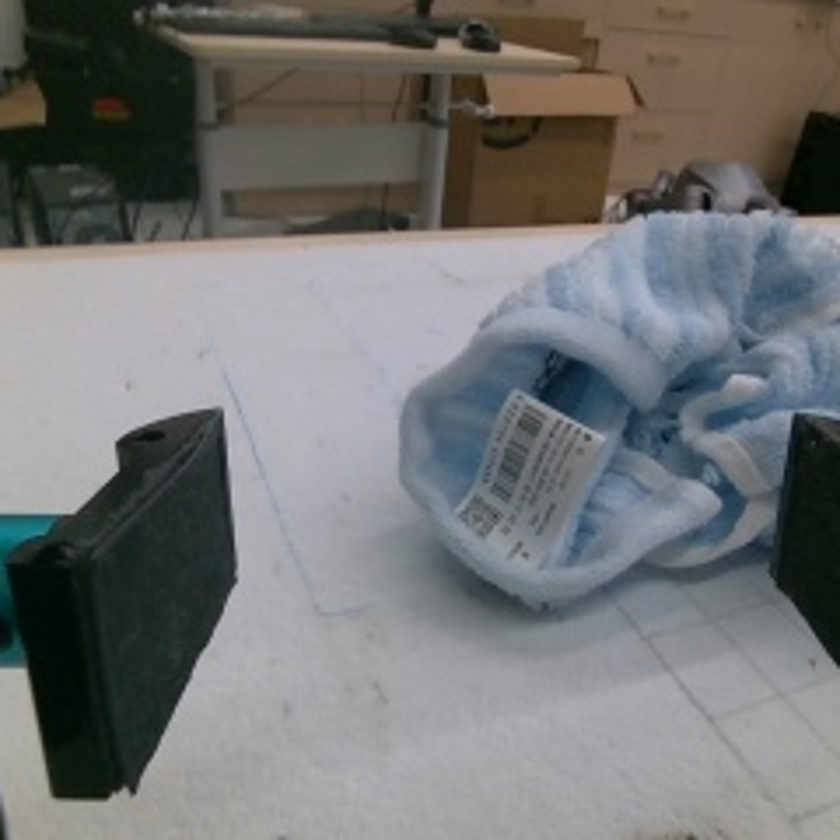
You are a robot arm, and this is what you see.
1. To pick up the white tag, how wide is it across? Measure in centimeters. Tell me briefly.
Best guess: 2.4cm.
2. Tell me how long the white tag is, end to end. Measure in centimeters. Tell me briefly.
Somewhere around 3.5cm.
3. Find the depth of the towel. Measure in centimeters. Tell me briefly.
17.2cm from the camera.
